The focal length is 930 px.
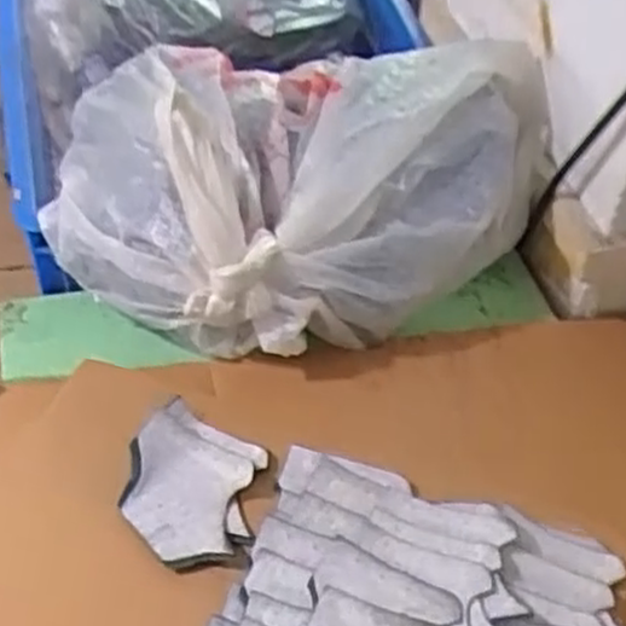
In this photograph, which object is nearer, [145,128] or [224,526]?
[224,526]

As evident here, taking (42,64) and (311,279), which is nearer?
(311,279)

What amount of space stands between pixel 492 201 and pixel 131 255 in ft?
1.051

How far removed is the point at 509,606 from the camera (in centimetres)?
63.4

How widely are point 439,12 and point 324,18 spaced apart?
0.491 ft

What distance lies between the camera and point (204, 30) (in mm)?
1099

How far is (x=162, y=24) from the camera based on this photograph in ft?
3.653

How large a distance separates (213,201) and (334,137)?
0.164m

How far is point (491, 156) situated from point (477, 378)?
0.199 metres

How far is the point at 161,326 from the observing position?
83.0 cm

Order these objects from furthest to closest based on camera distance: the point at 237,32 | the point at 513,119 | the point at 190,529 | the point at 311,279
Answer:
the point at 237,32 > the point at 513,119 > the point at 311,279 > the point at 190,529

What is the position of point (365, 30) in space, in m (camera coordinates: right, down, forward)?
(0.066, -0.341, 1.210)

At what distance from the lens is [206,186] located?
73.7cm

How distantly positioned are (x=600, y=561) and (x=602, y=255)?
294 mm

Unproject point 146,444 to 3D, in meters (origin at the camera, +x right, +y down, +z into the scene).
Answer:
(-0.130, 0.104, 0.730)

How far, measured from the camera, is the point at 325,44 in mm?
1196

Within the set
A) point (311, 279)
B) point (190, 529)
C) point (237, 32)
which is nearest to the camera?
point (190, 529)

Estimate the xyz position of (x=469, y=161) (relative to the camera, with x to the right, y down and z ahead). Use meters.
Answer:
(0.140, -0.132, 0.857)

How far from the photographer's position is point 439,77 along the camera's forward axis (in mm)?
884

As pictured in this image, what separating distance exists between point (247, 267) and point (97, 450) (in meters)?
0.185

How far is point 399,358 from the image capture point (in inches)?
33.57

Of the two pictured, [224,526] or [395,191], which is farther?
[395,191]

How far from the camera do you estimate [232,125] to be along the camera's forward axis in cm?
86.4
